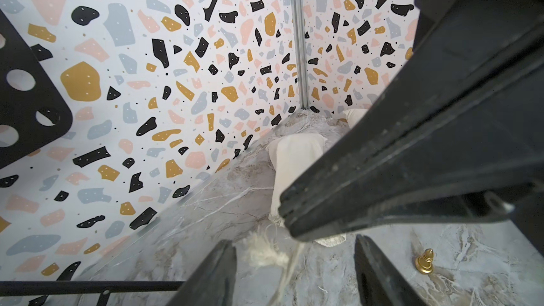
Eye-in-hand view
tool tip to the hanging drawstring at (268, 253), distance please
A rough figure will do.

About 40 centimetres straight-line.

